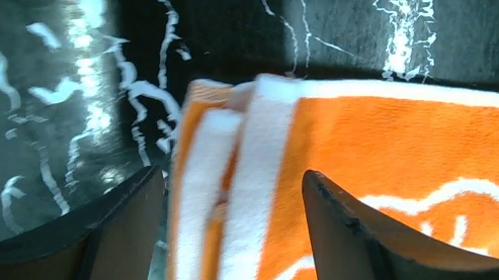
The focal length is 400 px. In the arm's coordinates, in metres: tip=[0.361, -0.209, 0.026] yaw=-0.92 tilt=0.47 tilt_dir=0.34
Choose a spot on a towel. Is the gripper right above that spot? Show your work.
Towel: pixel (460, 164)
Spot straight below the gripper: (232, 180)
Error right in the image ≈ 0.099 m
Error up in the image ≈ -0.002 m
Image right, in the arm's axes = (cos(yaw), sin(yaw)) = (cos(-0.92), sin(-0.92)) = (0.606, -0.796)
Image up, in the arm's axes = (-sin(yaw), cos(yaw)) = (0.796, 0.606)
Move = error right × image right + error up × image up = 0.099 × (0.606, -0.796) + (-0.002) × (0.796, 0.606) = (0.058, -0.080) m
New position = tip + move = (0.361, -0.209) + (0.058, -0.080) = (0.419, -0.289) m
Length of the move = √(0.058² + (-0.080)²) = 0.099 m
Lined up (within 0.02 m)? 0.099 ≥ 0.02, so no
